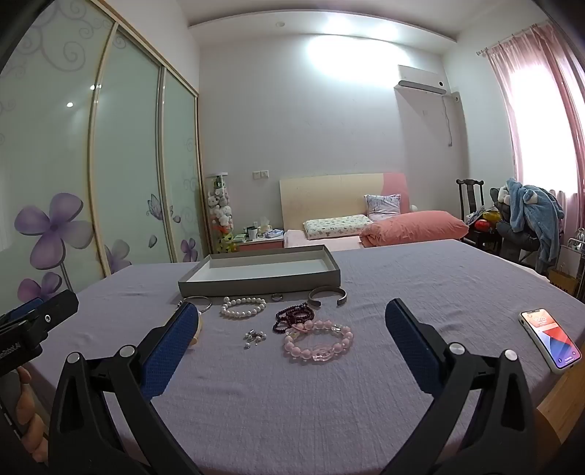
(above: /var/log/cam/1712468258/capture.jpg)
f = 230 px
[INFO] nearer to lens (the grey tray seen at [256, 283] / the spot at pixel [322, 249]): the grey tray seen at [256, 283]
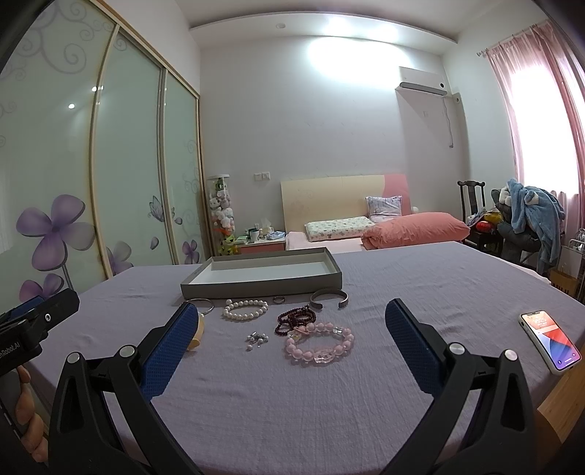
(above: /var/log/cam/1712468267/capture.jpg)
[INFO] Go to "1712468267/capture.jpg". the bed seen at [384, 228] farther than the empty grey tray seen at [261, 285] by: 0.94 meters
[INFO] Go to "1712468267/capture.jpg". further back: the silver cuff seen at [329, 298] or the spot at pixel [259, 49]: the spot at pixel [259, 49]
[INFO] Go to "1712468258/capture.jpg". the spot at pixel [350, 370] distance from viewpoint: 0.20 meters
